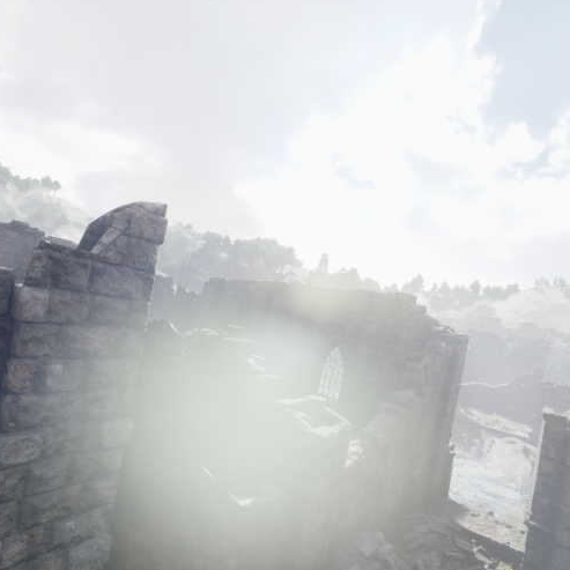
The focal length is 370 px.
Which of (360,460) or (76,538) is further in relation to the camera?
(360,460)

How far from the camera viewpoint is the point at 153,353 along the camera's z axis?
5.07 metres

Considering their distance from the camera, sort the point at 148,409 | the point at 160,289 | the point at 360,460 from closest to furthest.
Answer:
the point at 148,409 < the point at 360,460 < the point at 160,289

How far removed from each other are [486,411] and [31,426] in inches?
2074

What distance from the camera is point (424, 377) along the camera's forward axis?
13.4 metres

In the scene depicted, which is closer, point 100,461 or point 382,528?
point 100,461

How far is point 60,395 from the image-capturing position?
3.95 m

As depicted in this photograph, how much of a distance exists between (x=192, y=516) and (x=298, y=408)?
3645mm

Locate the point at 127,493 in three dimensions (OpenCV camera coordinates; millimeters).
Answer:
(-2097, 2801, 4805)

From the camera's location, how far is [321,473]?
25.3 ft

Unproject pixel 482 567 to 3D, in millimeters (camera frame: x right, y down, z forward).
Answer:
(6376, 9107, 10818)

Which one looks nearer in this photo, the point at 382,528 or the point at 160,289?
the point at 382,528

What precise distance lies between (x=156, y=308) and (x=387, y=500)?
66.9ft

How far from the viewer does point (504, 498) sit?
25522 mm

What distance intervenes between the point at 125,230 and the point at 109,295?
77 centimetres

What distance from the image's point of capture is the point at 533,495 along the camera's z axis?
1165 cm

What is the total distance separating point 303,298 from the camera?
21.1 metres

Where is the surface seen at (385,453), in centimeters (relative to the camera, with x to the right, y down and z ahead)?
(324, 546, 1128)

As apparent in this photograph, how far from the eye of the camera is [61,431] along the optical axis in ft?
13.0

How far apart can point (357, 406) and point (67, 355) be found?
15.8 meters

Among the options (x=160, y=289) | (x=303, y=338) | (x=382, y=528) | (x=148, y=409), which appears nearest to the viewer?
(x=148, y=409)

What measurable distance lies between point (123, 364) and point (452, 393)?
14534mm

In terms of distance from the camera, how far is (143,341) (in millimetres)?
4967
